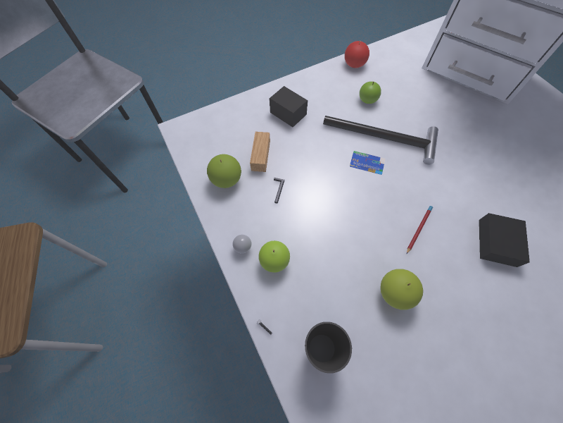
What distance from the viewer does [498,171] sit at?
772 mm

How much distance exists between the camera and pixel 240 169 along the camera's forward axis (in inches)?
28.71

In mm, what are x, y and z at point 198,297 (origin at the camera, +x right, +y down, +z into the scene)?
(-389, 402, 1382)

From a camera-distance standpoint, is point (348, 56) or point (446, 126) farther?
point (348, 56)

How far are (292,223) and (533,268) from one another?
0.545 metres

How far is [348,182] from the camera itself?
2.506 feet

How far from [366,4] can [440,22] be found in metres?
1.659

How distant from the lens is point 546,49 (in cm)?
72.1

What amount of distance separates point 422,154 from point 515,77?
0.328 m

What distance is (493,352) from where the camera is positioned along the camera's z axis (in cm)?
58.7

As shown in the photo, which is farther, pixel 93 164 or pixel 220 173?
pixel 93 164

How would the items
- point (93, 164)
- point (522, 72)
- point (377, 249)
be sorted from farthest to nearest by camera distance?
point (93, 164)
point (522, 72)
point (377, 249)

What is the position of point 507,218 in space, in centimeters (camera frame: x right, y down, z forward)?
(51.1, 1.7, 67.0)

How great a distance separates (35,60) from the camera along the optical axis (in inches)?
83.70

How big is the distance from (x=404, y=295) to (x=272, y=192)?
0.379m

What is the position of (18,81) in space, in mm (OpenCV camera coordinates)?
(-1803, -891, 2035)

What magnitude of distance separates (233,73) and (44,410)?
6.691ft

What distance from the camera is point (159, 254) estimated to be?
58.14 inches

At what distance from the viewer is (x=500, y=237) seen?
2.136 feet

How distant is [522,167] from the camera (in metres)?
0.777

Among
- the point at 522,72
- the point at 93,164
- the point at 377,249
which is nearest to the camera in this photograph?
the point at 377,249

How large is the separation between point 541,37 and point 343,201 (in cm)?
61.0
